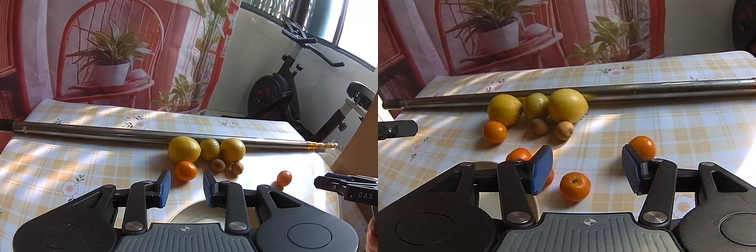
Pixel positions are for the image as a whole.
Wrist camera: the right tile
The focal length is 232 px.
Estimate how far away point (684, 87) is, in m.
0.354
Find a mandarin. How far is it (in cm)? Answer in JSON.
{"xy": [575, 186], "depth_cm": 24.3}
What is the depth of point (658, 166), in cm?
9.6
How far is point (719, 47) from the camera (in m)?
1.313
